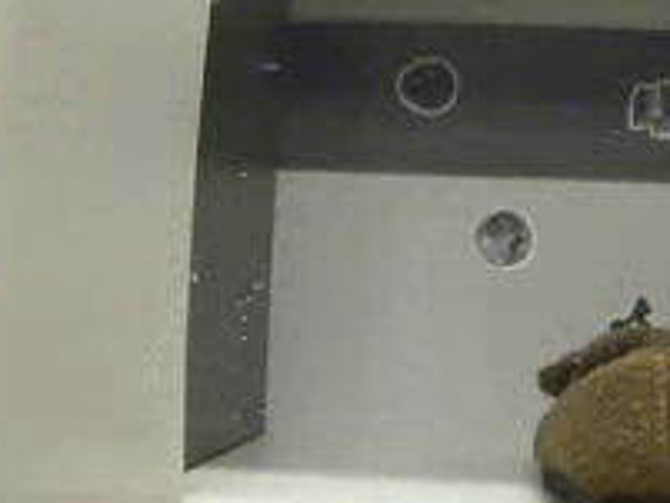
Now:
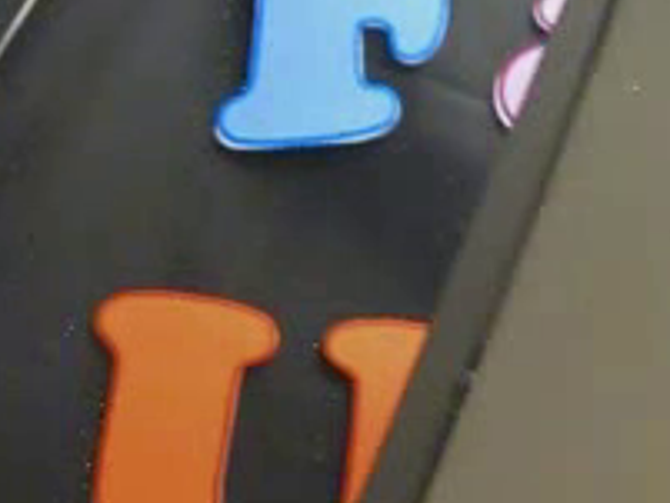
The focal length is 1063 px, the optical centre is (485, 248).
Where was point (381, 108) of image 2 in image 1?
out of view
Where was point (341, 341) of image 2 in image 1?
hidden
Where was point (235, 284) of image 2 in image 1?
hidden
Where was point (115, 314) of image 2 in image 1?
hidden
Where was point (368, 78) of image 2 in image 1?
out of view
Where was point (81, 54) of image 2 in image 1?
out of view
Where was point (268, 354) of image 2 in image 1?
hidden
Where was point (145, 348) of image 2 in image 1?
hidden
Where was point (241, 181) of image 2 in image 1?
hidden
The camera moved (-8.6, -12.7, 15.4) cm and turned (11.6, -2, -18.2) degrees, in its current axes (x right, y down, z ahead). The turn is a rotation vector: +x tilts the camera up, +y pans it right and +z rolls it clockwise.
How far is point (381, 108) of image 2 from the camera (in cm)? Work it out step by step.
Same point in image 1: out of view, so can't triangulate
Depth ~ 103.0 cm
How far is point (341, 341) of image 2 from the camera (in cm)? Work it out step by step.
Same point in image 1: hidden, so can't triangulate
Depth ~ 97.6 cm
